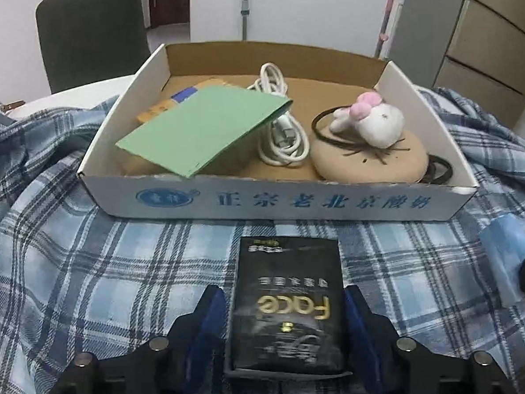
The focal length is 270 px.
Question: If the image were rotated 180 degrees in its own plane, which side of the black tissue pack at [286, 320] would the green card at [183, 138] be on, left or right?
Options: left | right
Answer: right

Question: Quick one: tapping the green card at [183, 138] to move it farther from the black tissue pack at [286, 320]. right or left side, as seen in the image?
Options: right | left
Answer: right

